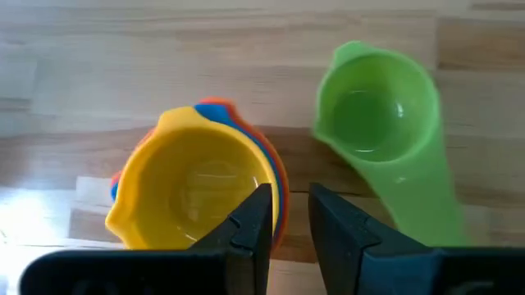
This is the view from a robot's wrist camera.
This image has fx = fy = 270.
Q1. With 12 o'clock as straight ahead, which is closer to the direction of the green cup at [378, 120] for a viewer at the camera looking where it looks: 3 o'clock or 9 o'clock?
A: 3 o'clock B: 9 o'clock
A1. A

Q2. Where, left or right, would the green cup at [378, 120] be in a left-right mirrored copy of the picture?
A: right B: left
A2. B

Q3. In pixel coordinates with the origin at the top-left and y increasing downward, which has the smaller y value: the green cup at [378, 120] or the yellow cup at [198, 167]?
A: the green cup B: the yellow cup
A3. A

